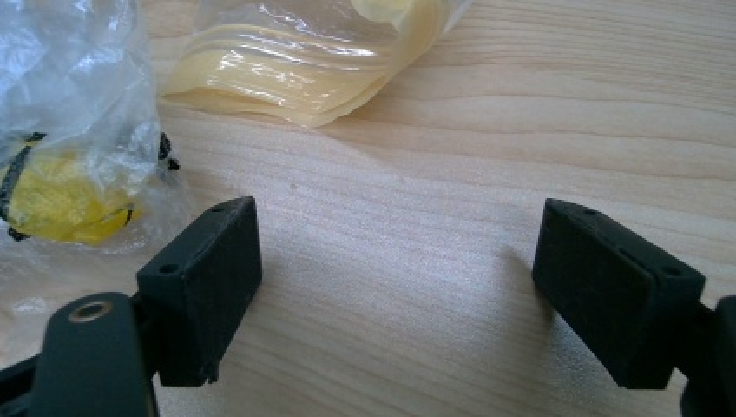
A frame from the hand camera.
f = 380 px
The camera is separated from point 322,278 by 10 centimeters.
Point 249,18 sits 13 centimeters from the camera.
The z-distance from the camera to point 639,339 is 6 centimeters.
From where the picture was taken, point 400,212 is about 11 centimeters away.
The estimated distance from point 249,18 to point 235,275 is 10 centimeters.
